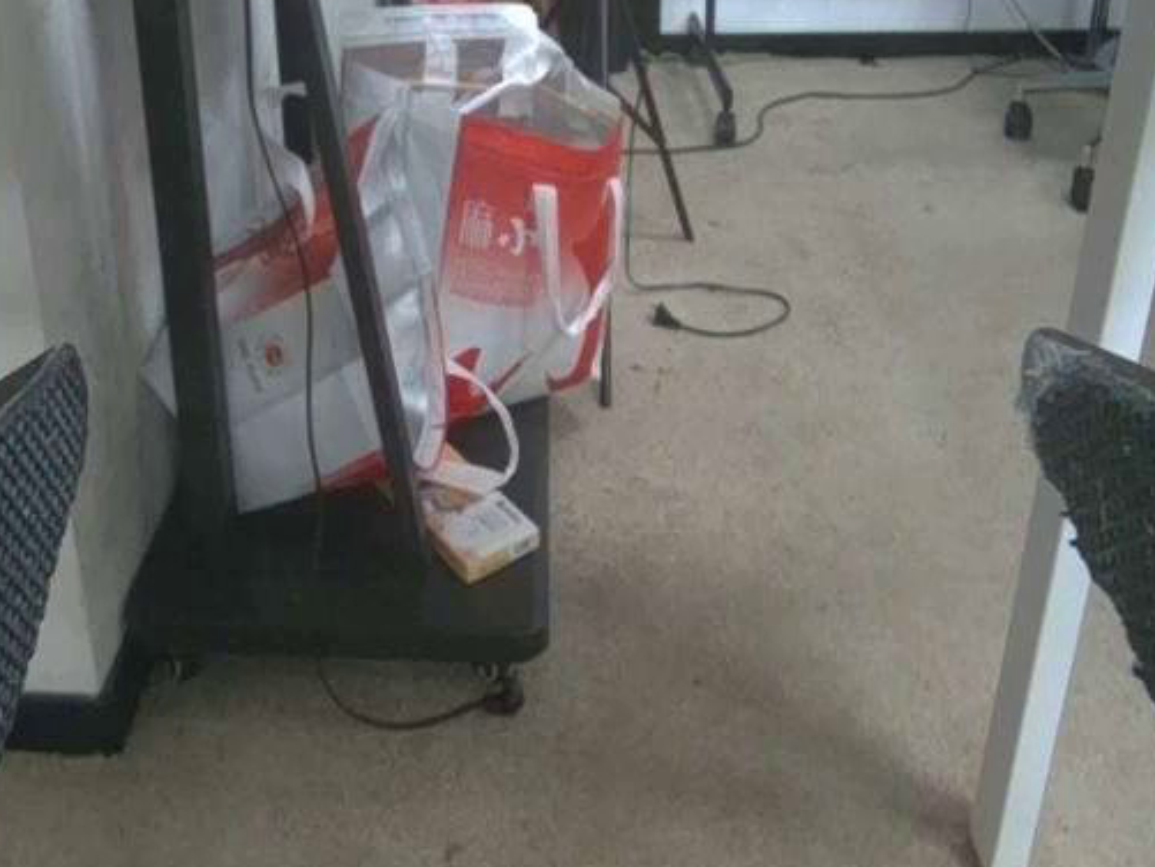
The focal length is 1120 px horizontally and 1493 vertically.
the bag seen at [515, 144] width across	23 centimetres
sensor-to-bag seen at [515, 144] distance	117 centimetres
